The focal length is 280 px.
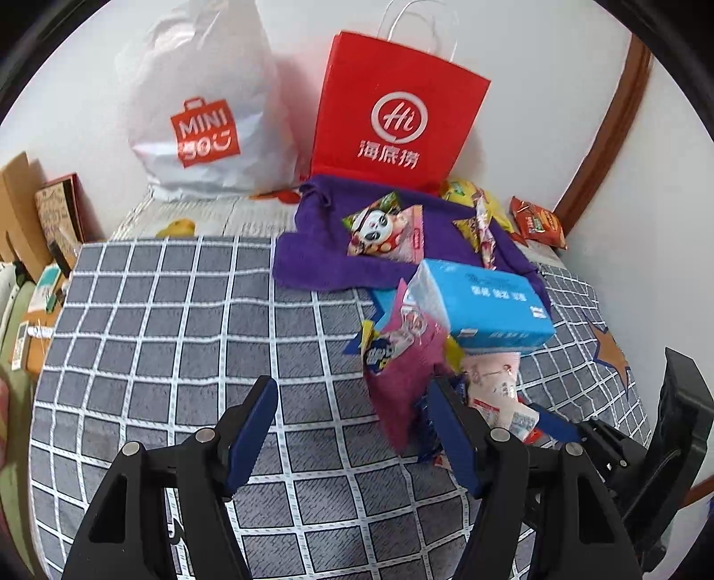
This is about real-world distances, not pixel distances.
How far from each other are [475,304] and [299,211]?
224mm

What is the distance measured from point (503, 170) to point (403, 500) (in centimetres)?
65.5

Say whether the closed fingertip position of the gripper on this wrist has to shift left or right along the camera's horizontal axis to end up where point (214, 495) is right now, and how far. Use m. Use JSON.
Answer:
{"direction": "left", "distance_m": 0.033}

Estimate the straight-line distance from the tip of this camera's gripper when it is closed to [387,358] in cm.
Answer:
5.2

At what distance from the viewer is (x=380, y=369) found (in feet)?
0.587

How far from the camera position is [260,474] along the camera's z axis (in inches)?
5.90

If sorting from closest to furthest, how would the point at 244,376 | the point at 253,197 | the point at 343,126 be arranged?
the point at 244,376
the point at 343,126
the point at 253,197

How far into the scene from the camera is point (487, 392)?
0.188m

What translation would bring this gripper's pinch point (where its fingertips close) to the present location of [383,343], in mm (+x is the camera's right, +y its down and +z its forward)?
(21, -12, 52)

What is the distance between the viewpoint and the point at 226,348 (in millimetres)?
208

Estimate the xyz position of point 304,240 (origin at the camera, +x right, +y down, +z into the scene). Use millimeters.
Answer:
(-47, -69, 261)

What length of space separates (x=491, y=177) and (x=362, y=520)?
66.5cm

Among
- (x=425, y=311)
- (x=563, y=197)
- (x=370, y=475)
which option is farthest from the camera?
(x=563, y=197)

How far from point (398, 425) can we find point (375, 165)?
1.213ft

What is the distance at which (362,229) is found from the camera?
0.932ft

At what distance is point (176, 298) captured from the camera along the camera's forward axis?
22.4 cm

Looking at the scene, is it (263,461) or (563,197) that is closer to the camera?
(263,461)

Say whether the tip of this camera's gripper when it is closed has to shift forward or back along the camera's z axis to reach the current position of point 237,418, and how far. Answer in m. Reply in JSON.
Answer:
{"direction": "back", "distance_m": 0.050}

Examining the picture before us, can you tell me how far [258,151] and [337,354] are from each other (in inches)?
11.23

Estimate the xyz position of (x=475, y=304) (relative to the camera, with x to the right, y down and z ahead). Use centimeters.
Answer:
(11.0, -0.5, 22.7)

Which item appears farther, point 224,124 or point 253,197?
point 253,197

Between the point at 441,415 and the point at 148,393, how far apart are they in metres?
0.206

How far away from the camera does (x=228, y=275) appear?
0.837 feet

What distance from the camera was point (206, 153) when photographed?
0.932 feet

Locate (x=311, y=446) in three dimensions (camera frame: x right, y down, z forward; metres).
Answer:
(-0.029, 0.096, 0.176)

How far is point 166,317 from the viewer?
8.26 inches

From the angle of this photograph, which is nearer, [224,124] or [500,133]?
[224,124]
